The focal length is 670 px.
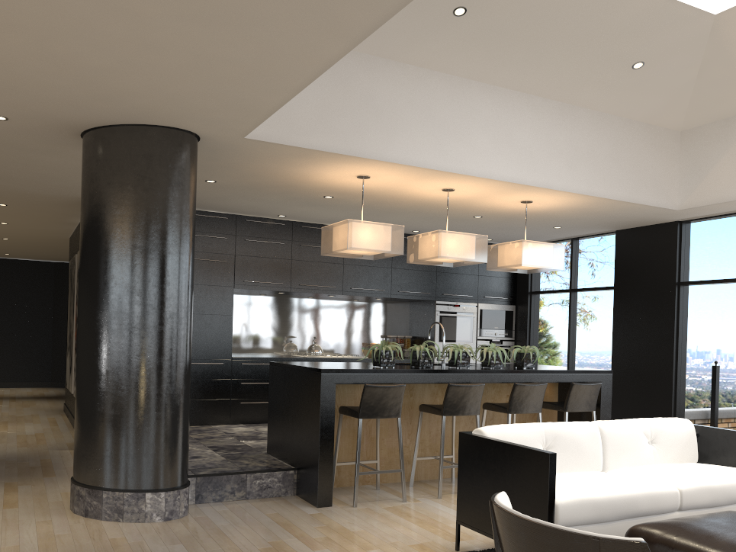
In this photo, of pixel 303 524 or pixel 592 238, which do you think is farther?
pixel 592 238

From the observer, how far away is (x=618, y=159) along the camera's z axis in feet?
22.2

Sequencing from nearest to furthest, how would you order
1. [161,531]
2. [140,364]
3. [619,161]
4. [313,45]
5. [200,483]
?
1. [313,45]
2. [161,531]
3. [140,364]
4. [200,483]
5. [619,161]

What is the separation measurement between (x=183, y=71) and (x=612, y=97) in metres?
4.27

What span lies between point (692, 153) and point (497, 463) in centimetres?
473

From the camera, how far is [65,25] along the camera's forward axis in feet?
10.6

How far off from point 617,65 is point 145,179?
13.3ft

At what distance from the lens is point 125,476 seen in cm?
451

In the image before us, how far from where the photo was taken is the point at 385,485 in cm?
588

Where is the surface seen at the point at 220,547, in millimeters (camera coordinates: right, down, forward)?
(-911, 1670, 4001)

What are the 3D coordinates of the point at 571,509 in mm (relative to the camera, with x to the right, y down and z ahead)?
(1079, 1235, 3477)

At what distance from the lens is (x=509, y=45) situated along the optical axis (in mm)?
5584

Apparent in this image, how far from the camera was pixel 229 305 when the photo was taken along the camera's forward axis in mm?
7982

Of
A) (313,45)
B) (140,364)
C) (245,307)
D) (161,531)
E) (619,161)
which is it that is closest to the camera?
(313,45)

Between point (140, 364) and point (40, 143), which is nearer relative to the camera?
point (140, 364)

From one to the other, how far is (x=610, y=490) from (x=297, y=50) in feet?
9.41

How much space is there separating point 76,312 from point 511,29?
6.27 meters

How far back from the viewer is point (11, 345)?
14.1 meters

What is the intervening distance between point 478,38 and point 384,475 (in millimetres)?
3749

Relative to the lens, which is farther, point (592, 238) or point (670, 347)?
point (592, 238)

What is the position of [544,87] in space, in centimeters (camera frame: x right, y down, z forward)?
(157, -167, 618)

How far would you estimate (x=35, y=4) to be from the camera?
305 cm

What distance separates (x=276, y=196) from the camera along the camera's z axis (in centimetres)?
700
